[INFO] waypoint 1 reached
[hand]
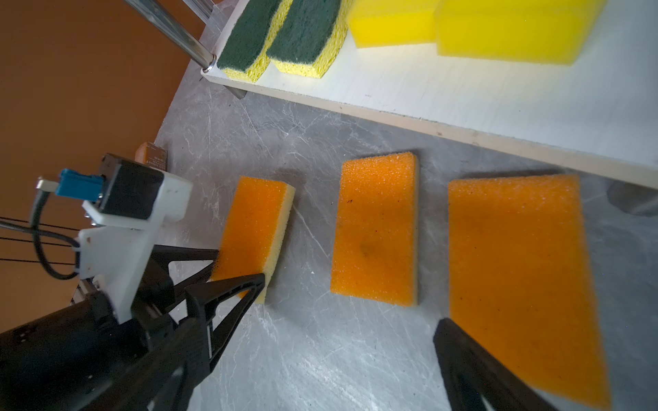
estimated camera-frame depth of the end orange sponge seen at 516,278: 5.5 inches.
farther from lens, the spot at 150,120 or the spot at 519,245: The spot at 150,120.
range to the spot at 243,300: 8.3 inches.
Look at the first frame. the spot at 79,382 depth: 5.0 inches.
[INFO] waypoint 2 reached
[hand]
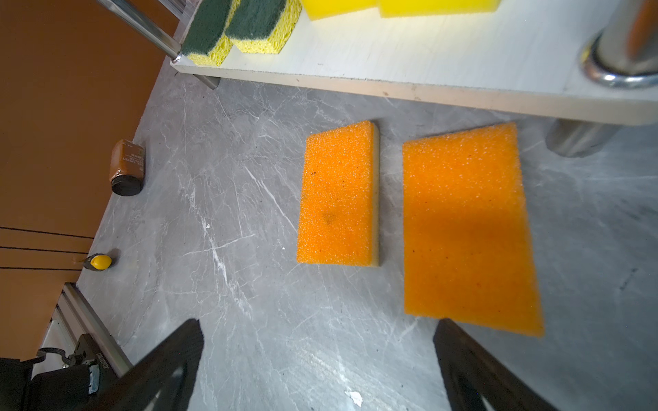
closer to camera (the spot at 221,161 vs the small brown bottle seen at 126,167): The spot at 221,161.
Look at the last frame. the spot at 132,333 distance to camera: 13.3 inches.
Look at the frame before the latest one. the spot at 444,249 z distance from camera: 7.1 inches.
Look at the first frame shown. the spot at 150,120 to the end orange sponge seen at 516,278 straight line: 28.4 inches.
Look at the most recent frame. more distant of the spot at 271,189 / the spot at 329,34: The spot at 271,189.
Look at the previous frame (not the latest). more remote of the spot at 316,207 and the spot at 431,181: The spot at 316,207.
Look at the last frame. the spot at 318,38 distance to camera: 7.6 inches.
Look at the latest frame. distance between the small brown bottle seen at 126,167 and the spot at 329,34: 18.0 inches.
